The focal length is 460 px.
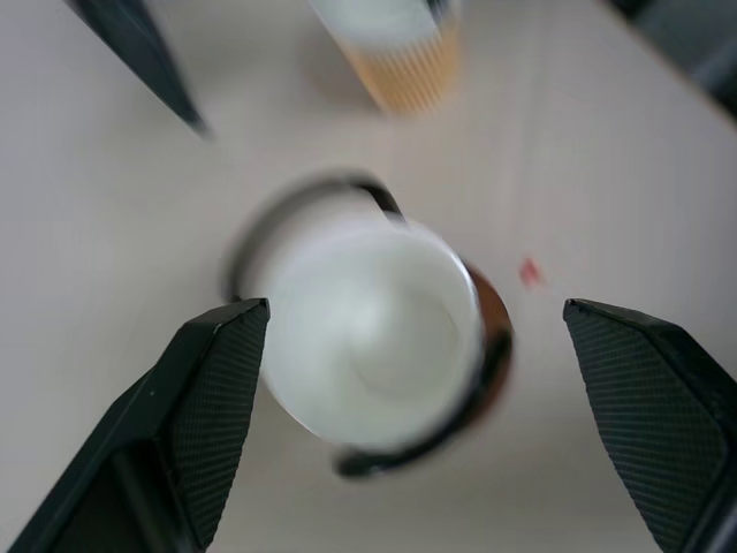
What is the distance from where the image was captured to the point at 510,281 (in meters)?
0.249

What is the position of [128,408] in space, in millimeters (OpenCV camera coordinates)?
(-33, 18, 62)

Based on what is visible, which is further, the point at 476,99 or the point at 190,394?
the point at 476,99

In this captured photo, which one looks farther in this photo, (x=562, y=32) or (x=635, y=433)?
(x=562, y=32)

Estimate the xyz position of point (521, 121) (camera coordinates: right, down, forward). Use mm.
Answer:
(89, -93, 267)

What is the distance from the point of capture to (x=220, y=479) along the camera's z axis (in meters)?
0.074

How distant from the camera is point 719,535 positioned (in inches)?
2.45

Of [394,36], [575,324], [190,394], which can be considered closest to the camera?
[190,394]

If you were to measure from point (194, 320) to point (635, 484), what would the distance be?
0.083 meters

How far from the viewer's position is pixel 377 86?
0.249 m

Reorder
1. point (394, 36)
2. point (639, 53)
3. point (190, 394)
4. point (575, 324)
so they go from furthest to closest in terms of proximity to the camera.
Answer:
point (639, 53), point (394, 36), point (575, 324), point (190, 394)

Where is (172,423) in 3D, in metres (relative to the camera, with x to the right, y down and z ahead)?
(-0.026, 0.020, 0.060)

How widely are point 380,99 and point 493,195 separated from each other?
0.086 m

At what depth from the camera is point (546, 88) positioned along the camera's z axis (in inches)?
10.51

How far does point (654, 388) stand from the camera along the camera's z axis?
0.073 m

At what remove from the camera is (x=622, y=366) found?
0.270ft

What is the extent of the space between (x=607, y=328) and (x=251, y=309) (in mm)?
71

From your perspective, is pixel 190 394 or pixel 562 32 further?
pixel 562 32

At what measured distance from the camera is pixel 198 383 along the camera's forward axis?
0.066 meters

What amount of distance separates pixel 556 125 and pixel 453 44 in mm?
76

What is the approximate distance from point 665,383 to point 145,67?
0.462 ft

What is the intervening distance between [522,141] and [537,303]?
0.097m

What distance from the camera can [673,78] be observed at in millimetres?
250
